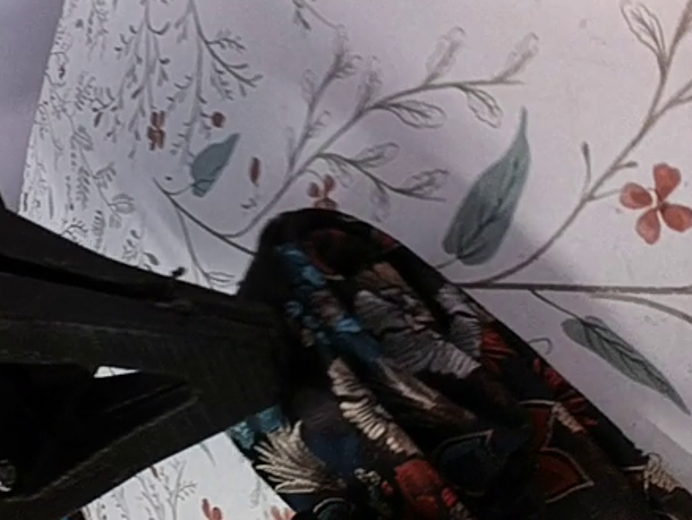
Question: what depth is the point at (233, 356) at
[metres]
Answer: 0.083m

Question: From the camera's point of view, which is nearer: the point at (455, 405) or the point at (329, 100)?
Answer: the point at (455, 405)

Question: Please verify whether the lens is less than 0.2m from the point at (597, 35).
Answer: yes

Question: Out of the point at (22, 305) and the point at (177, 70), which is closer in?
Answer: the point at (22, 305)

